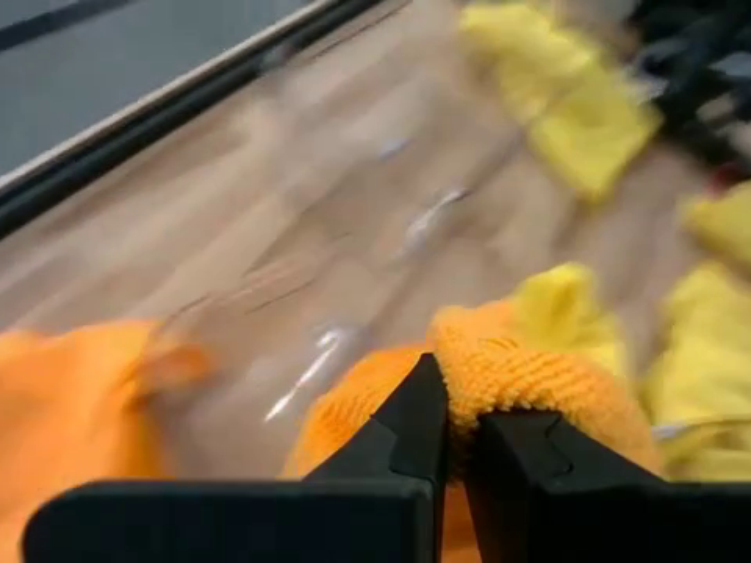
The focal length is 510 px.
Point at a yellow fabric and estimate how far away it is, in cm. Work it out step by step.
Location: (562, 85)
Edges: (516, 118), (600, 49)
Size in the image = √((600 − 516)² + (118 − 49)²) = 109 px
Physical size ≈ 12.9 cm
Distance from the camera = focal length × physical size ÷ size in the image = 510 × 12.9 ÷ 109 = 60.4 cm
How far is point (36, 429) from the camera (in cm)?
27.1
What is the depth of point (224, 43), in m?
0.468
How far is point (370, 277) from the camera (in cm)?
41.6
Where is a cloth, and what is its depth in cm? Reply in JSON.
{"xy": [750, 401], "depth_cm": 42.0}
